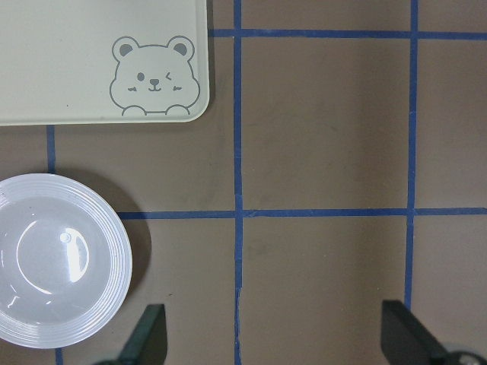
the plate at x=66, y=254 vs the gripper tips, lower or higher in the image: Higher.
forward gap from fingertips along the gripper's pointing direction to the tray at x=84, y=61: 314mm.
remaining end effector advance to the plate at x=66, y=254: 299mm.
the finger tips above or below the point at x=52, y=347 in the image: Above.
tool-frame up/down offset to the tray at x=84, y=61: 180mm up.
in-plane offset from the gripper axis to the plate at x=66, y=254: 248mm left / 71mm down.
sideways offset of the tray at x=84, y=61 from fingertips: 219mm left.
